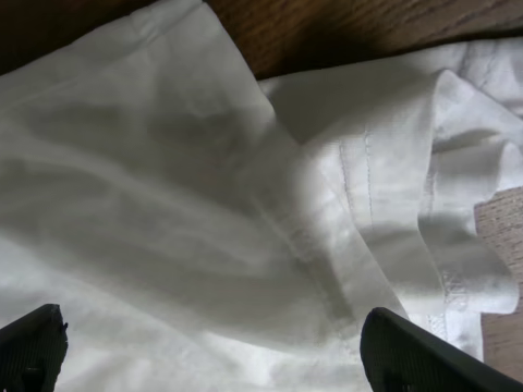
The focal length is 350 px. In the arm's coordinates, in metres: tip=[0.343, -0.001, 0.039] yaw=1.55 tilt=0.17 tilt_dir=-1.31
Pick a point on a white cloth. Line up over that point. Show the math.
White cloth: at (186, 200)
Where the gripper would land: (234, 228)
Gap right in the image ≈ -0.019 m
Gap up in the image ≈ 0.010 m
Image right, in the arm's axes = (cos(yaw), sin(yaw)) = (cos(1.55), sin(1.55)) = (0.021, 1.000)
Image up, in the arm's axes = (-sin(yaw), cos(yaw)) = (-1.000, 0.021)
Move = gap right × image right + gap up × image up = -0.019 × (0.021, 1.000) + 0.010 × (-1.000, 0.021) = (-0.010, -0.019) m
Target = tip + move = (0.343, -0.001) + (-0.010, -0.019) = (0.333, -0.020) m
Distance to move = √((-0.010)² + (-0.019)²) = 0.021 m
Already lined up (within 0.02 m)? 0.021 ≥ 0.02, so no
